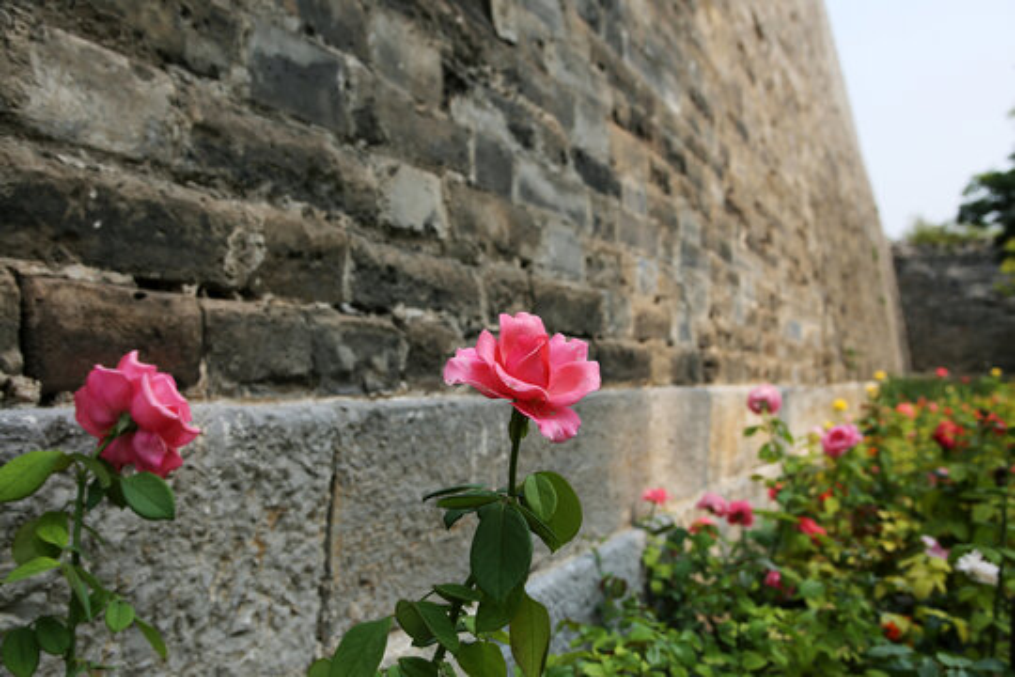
width of the green leaf @ (x=500, y=550)? (in cm) Answer in a sentence.
I'd put it at 4 centimeters.
What is the true length of the green leaf @ (x=500, y=550), not its size in pixels? (in cm) Tell me briefly.
Around 6 centimeters, longest side.
Camera distance of the small pink blossom @ (x=529, y=373)? (in cm) Answer in a sentence.
The small pink blossom @ (x=529, y=373) sits about 53 centimeters away.
